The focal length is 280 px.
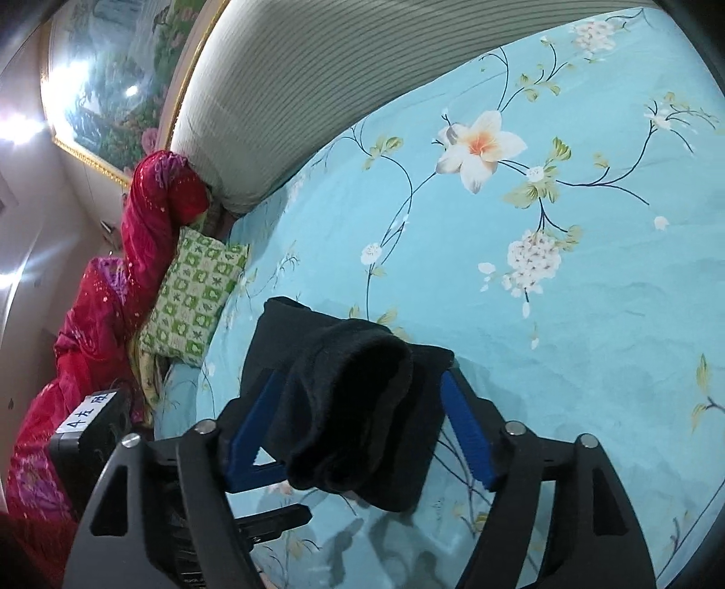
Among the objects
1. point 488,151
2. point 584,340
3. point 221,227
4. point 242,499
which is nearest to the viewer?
point 584,340

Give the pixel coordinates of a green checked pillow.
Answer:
(195, 290)

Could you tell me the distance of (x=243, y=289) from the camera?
585 mm

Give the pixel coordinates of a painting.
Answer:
(113, 91)

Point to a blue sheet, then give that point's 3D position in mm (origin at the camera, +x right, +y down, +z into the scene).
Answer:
(567, 317), at (127, 11, 137)

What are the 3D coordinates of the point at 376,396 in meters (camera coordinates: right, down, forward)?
(0.010, 0.055, 0.155)

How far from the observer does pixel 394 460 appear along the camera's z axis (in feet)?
0.519

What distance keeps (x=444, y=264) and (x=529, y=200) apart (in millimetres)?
94

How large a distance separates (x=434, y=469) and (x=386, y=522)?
0.061 meters

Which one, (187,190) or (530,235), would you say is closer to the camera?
(530,235)

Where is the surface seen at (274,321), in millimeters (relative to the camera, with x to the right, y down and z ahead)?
(-95, 23, 300)

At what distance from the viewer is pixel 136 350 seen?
558 millimetres

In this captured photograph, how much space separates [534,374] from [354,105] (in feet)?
1.478

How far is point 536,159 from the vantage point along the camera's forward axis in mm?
188

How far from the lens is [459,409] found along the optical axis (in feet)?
0.315

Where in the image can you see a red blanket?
(104,308)

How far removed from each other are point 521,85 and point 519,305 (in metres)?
0.272

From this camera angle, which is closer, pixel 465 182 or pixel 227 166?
pixel 465 182

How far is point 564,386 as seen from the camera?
4.92 inches

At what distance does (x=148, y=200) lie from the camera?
0.529 meters

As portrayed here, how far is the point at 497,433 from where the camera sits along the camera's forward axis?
0.239ft
